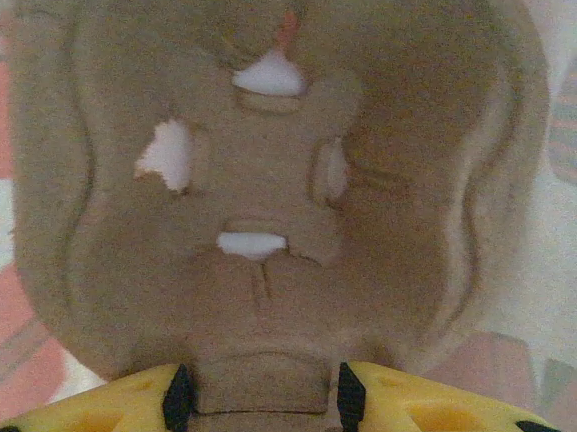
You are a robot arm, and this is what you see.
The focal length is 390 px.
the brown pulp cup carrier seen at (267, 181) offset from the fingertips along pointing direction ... 0.035 m.
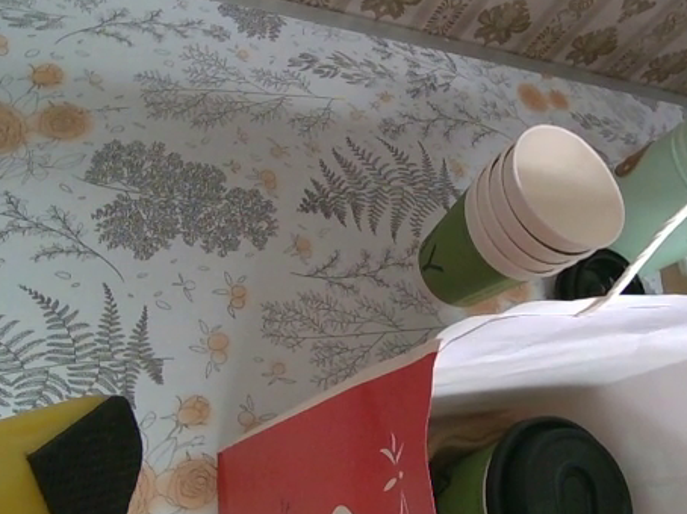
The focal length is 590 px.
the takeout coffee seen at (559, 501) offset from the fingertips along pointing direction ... 0.130 m.
